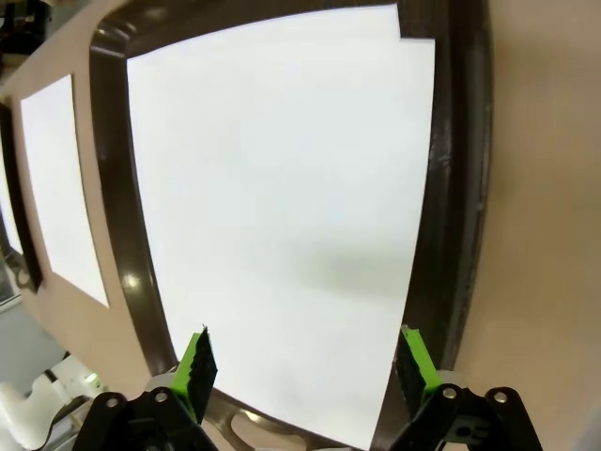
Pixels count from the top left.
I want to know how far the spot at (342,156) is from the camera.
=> Roughly 170 millimeters from the viewpoint.
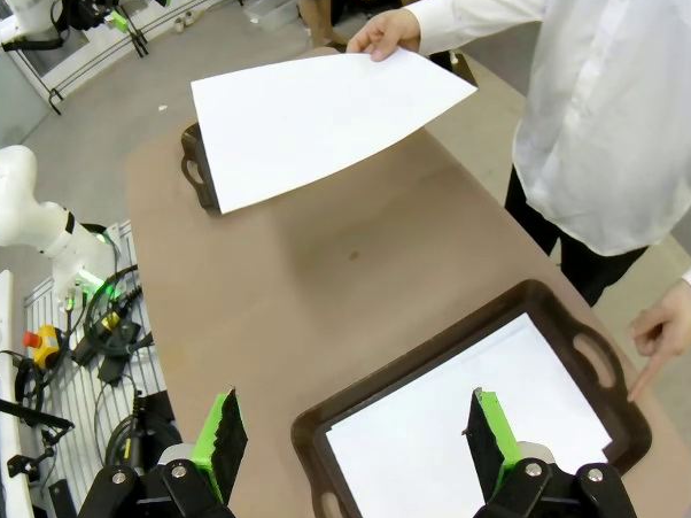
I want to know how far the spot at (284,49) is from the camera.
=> Roughly 2745 millimeters from the viewpoint.
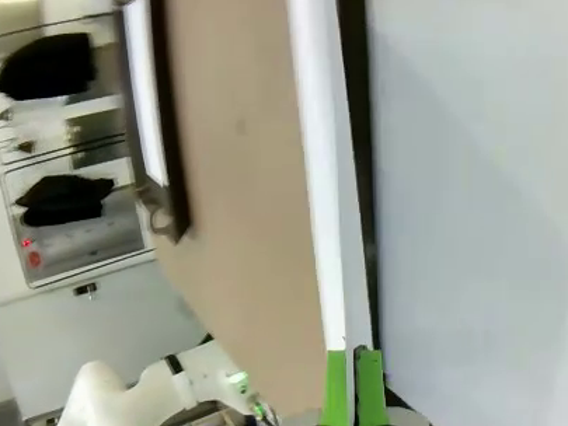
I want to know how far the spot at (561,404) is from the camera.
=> Roughly 190 millimeters from the viewpoint.
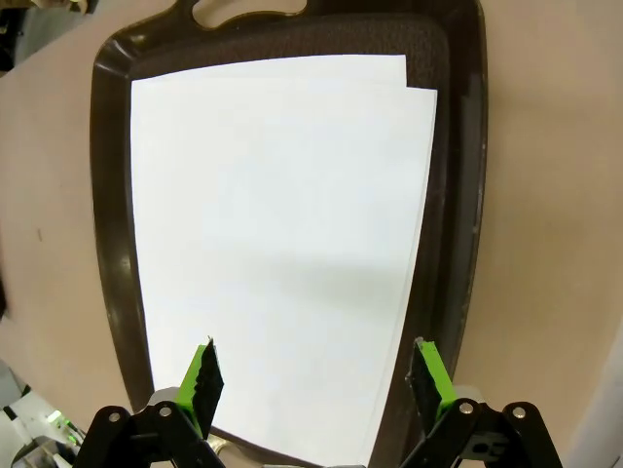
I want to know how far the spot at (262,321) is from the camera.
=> Roughly 244 millimeters from the viewpoint.
